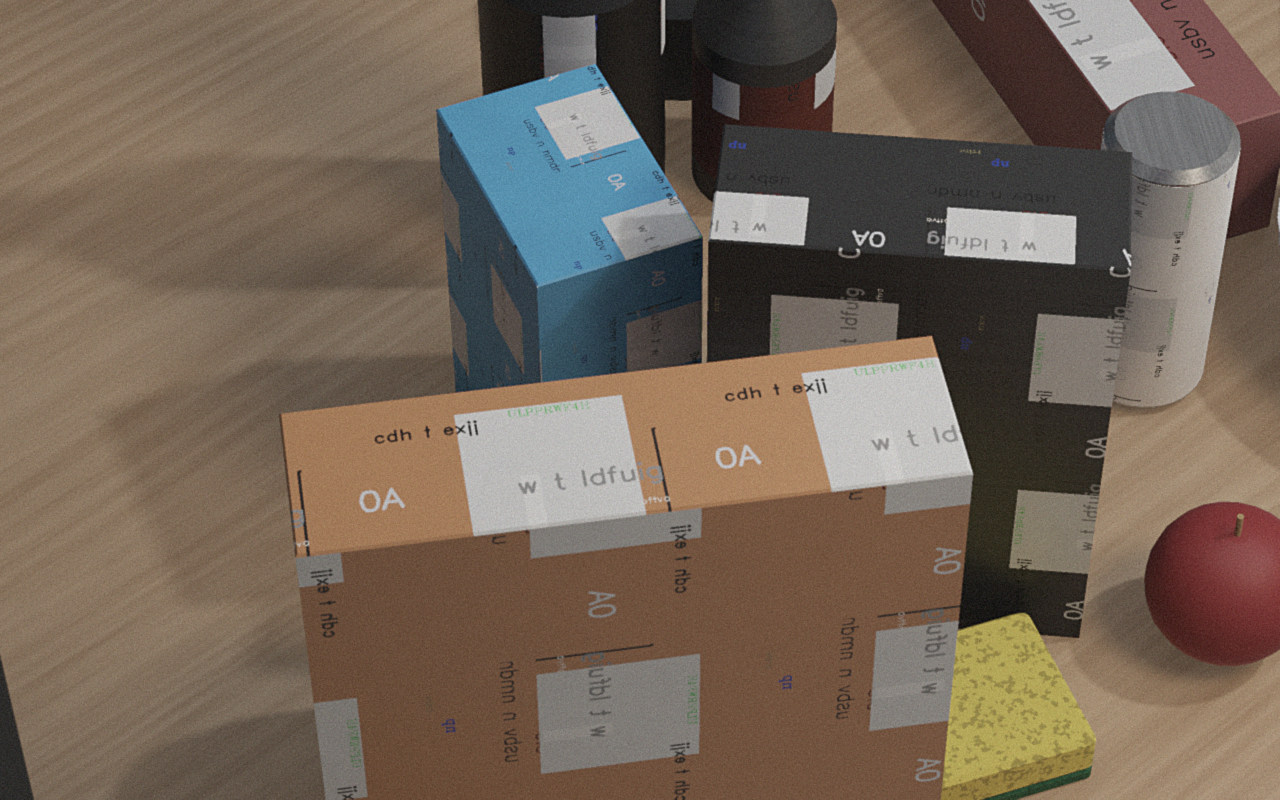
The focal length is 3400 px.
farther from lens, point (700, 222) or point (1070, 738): point (700, 222)
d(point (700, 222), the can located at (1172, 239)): 0.8 ft
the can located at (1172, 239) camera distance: 4.3 ft
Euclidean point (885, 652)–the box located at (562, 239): 0.8 ft
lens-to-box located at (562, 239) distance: 4.1 ft
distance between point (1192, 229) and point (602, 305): 0.8 ft
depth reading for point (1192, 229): 4.3 ft
